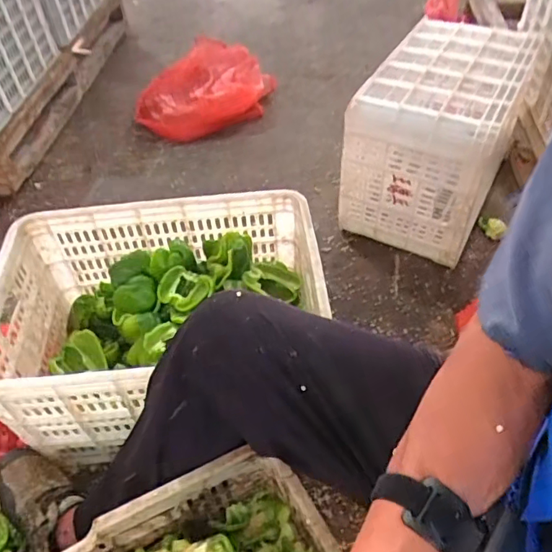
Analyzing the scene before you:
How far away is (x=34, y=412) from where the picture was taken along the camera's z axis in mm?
716

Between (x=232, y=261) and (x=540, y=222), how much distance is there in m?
0.58

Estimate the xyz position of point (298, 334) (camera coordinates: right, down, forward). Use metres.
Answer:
(0.023, 0.060, 0.513)

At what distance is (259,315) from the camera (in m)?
0.52

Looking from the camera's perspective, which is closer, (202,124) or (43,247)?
(43,247)

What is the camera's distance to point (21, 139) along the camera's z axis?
4.658 ft

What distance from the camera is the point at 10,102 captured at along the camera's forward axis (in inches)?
56.18

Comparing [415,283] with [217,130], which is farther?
[217,130]

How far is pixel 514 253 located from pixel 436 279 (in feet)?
2.51

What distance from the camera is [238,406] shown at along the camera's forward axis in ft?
1.70

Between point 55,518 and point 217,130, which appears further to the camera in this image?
point 217,130

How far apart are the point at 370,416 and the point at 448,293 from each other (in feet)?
2.09

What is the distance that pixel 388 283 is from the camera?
111.0 cm

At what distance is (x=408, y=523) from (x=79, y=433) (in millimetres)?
603

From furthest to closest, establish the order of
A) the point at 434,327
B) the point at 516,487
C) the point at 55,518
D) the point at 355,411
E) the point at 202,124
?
1. the point at 202,124
2. the point at 434,327
3. the point at 55,518
4. the point at 355,411
5. the point at 516,487

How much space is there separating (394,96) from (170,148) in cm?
74.8

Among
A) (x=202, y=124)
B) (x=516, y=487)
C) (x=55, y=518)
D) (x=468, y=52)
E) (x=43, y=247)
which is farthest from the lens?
(x=202, y=124)

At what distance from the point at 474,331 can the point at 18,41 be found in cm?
144.5

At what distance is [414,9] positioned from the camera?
2534 mm

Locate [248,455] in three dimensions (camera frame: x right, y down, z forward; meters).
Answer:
(-0.033, 0.215, 0.599)

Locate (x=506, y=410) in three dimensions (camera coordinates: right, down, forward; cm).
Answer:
(16.6, 9.7, 36.2)

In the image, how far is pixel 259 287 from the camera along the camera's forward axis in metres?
0.88

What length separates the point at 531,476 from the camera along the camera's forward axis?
0.34m
